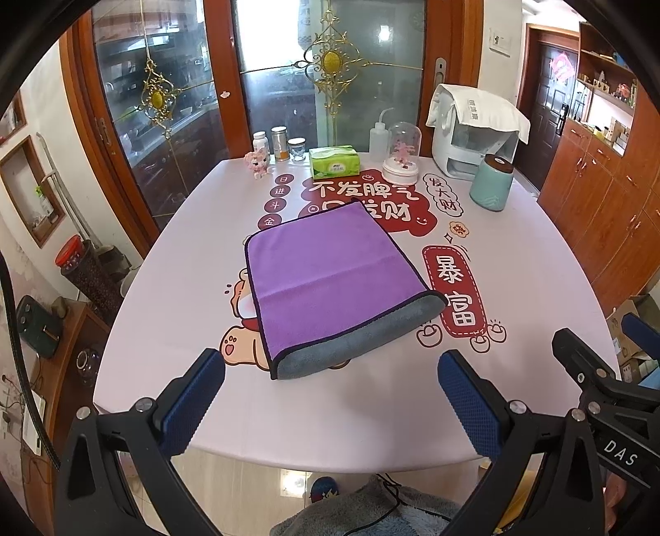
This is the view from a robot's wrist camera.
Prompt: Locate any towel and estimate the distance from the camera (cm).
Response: 326,285, 43.5 centimetres

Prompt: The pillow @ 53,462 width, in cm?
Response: I don't see the pillow anywhere in the frame.

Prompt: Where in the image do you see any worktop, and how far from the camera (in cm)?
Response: 371,412, 30.4 centimetres

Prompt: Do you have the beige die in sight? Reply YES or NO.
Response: NO

